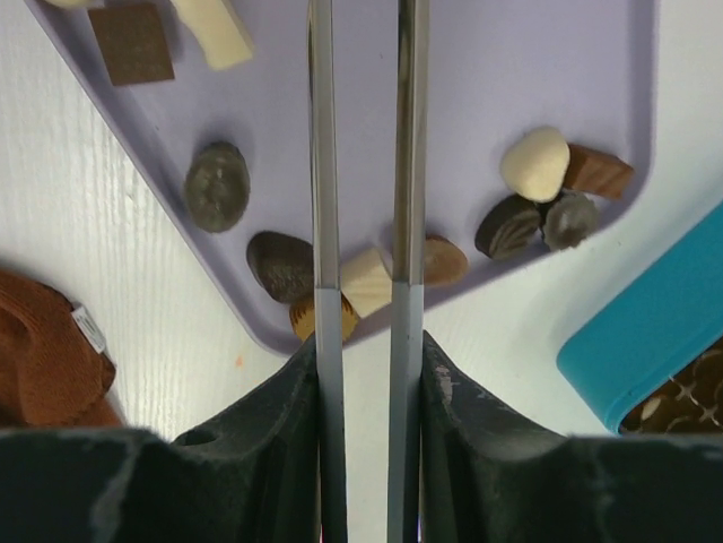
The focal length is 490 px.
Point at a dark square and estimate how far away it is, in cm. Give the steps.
Location: (128, 27)
Edge pixels: (100, 51), (165, 36)
Apparent span = √((165 - 100)² + (51 - 36)²) = 67 px
Actual span ≈ 2.1 cm
Distance from the camera = focal length · actual span / apparent span = 490 · 2.1 / 67 = 15.4 cm
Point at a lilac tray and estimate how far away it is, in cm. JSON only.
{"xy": [543, 61], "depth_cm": 21.3}
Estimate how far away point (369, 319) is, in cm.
25.6
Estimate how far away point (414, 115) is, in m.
0.102
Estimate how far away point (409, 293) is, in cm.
10.4
